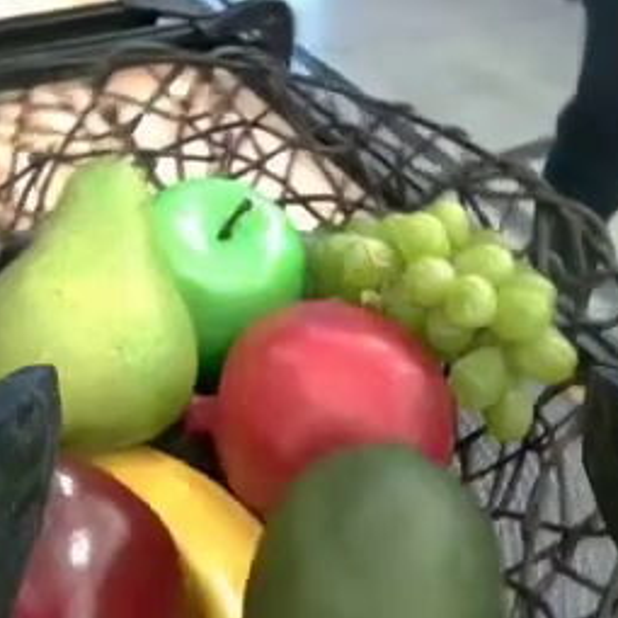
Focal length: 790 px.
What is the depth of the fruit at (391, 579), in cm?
19.0
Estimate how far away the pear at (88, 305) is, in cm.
25.0
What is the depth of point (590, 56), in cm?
112.1
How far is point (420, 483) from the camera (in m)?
0.196
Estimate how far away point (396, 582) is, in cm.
17.7
